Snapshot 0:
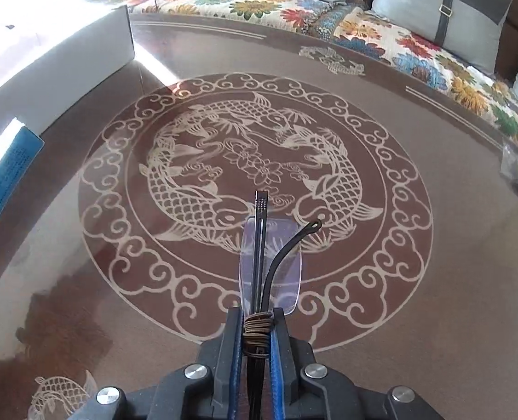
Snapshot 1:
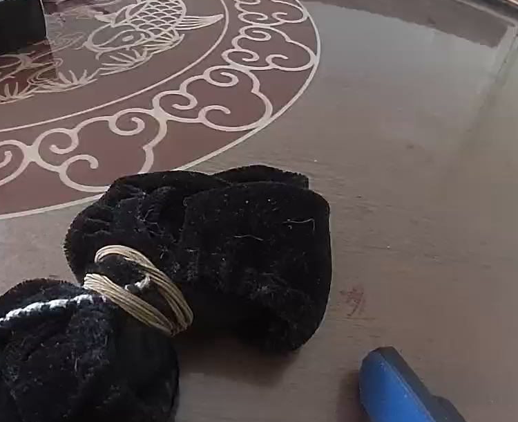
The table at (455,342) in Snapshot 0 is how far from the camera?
About 17.7 cm.
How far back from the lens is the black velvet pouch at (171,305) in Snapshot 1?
About 9.8 cm.
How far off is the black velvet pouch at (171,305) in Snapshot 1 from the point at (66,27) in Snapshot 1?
About 20.2 cm.
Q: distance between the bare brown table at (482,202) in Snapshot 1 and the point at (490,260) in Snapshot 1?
About 3.1 cm.
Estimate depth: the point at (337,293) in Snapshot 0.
About 19.7 cm.
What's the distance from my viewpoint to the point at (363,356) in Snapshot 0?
About 17.2 cm.
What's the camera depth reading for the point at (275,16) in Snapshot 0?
About 68.5 cm.
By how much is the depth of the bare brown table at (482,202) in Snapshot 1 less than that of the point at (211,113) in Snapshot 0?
12.8 cm.
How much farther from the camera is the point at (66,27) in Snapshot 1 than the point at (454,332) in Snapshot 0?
3.7 cm.
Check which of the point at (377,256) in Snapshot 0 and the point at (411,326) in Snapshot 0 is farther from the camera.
The point at (377,256) in Snapshot 0.
